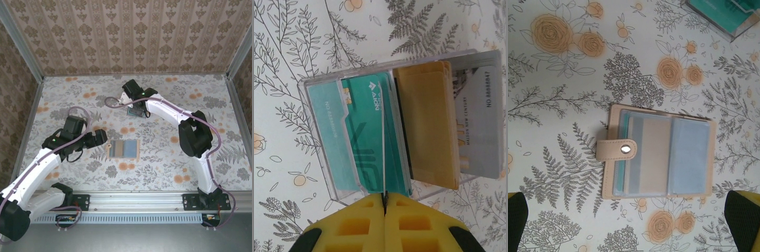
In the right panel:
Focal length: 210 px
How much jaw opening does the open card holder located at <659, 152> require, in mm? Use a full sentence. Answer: The open card holder located at <659, 152> measures 104 mm across.
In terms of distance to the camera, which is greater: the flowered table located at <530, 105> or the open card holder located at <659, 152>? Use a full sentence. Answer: Comparing the flowered table located at <530, 105> with the open card holder located at <659, 152>, the object at greater depth is the open card holder.
